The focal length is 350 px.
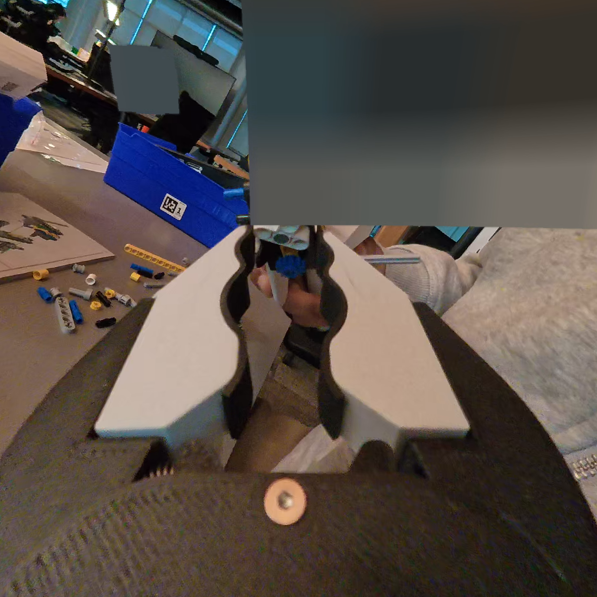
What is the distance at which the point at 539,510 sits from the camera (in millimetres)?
58

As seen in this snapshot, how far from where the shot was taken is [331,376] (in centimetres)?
7.6

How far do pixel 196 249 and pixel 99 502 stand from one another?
517mm

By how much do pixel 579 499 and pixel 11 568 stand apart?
8.3cm

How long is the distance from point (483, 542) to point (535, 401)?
195 mm

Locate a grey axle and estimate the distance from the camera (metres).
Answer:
(393, 258), 0.208 metres

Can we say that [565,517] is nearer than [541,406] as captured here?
Yes

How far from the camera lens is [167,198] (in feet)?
1.851

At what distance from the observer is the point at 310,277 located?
0.842 feet

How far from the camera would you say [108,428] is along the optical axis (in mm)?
65

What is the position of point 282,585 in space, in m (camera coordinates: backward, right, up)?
(-0.047, -0.002, -0.034)

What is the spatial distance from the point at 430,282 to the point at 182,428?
1.030ft

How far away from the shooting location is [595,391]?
0.180 meters

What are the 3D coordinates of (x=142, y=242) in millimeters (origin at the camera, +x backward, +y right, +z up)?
(-447, -206, 78)

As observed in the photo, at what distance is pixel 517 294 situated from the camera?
253mm

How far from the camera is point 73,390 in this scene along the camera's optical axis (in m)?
0.071

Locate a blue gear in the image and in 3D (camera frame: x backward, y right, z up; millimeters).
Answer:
[288, 266], at (-154, -5, 16)
